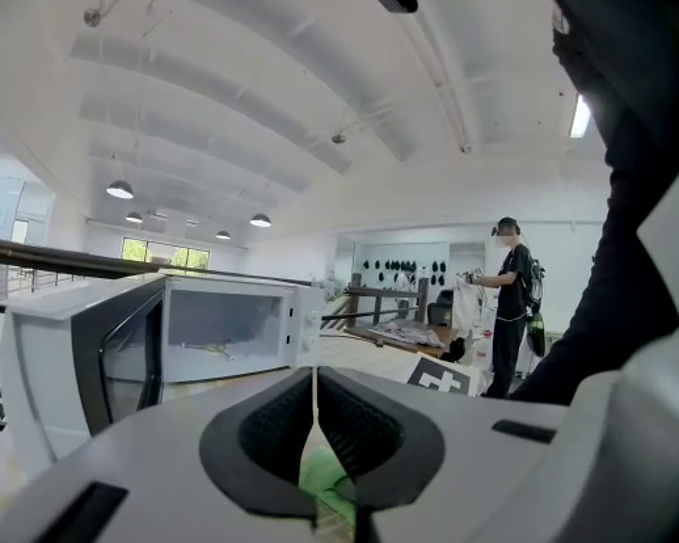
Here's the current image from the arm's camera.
> How much is the distance from the spot at pixel column 180, row 232 to the white microwave at pixel column 203, row 328? Report lengths in feet.
19.5
> is the camera less than 0.74 ft away from the white microwave at pixel column 203, row 328
No
> Please report the distance between the lens and the spot at pixel column 163, row 192. Report lengths in feet.
12.6
> Looking at this photo, would you say the spot at pixel column 180, row 232 is nearer to the camera than the spot at pixel column 258, row 358?
No
> Identify the one closer to the camera: the spot at pixel column 303, row 188 or the spot at pixel column 216, row 147.
spot at pixel column 216, row 147
> The spot at pixel column 437, row 282 — depth? Report lengths in feet.
14.4
> what is distance of the spot at pixel column 194, row 346 to the camera
Report lengths in feet.
1.5
